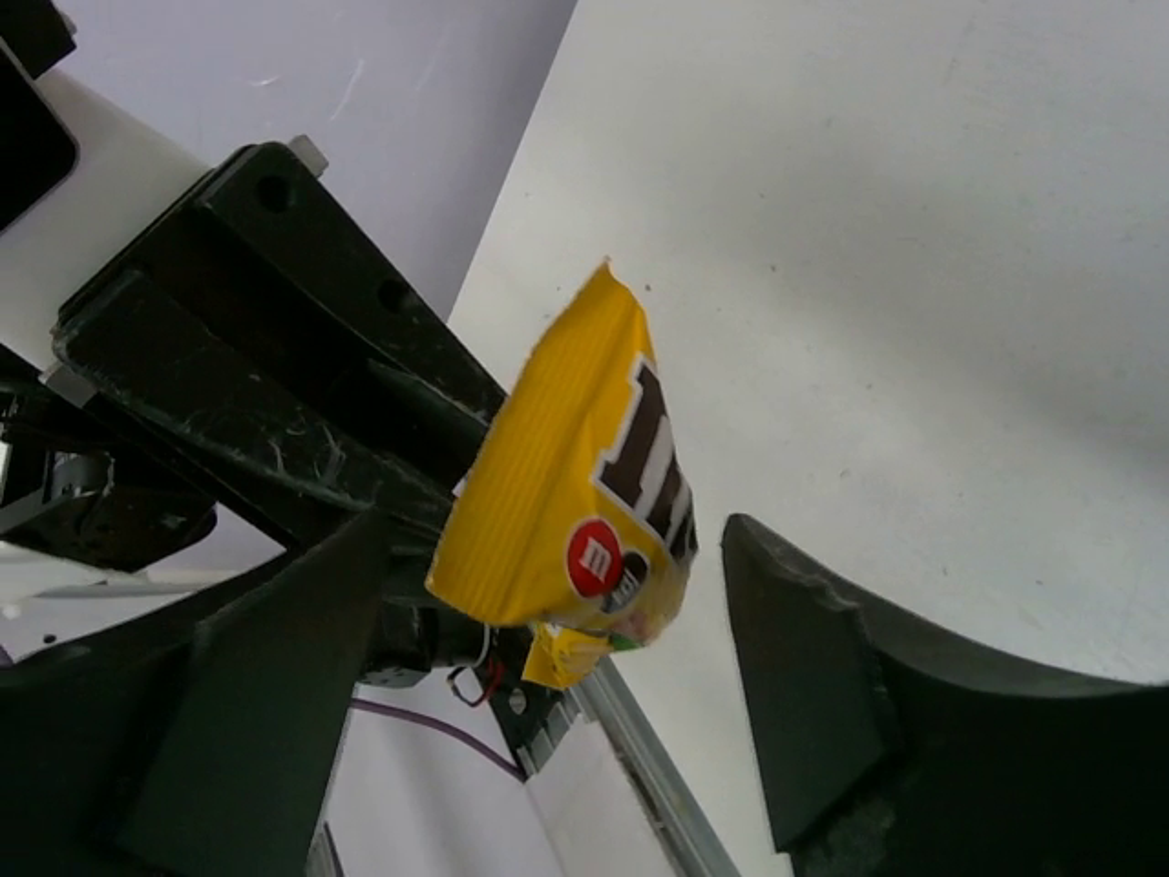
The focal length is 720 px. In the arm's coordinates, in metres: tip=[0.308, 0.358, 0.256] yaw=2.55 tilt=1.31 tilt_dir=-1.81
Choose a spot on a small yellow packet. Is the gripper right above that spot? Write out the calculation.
Small yellow packet: pixel (570, 539)
Where the gripper would land: (1021, 580)
Gap right in the picture ≈ 0.035 m, after correcting for the viewing angle (in raw pixels, the point is left of the landing spot)
Gap up in the picture ≈ -0.008 m, after correcting for the viewing angle (in raw pixels, the point is above the landing spot)
Picture right, in the arm's axes = (cos(yaw), sin(yaw)) = (cos(2.55), sin(2.55)) = (-0.830, 0.558)
Picture up, in the arm's axes = (-sin(yaw), cos(yaw)) = (-0.558, -0.830)
Move = gap right × picture right + gap up × picture up = 0.035 × (-0.830, 0.558) + (-0.008) × (-0.558, -0.830) = (-0.025, 0.026) m
Goal = tip + move = (0.308, 0.358) + (-0.025, 0.026) = (0.283, 0.384) m
Length of the move = √((-0.025)² + 0.026²) = 0.036 m
Lined up (within 0.02 m)? 0.036 ≥ 0.02, so no
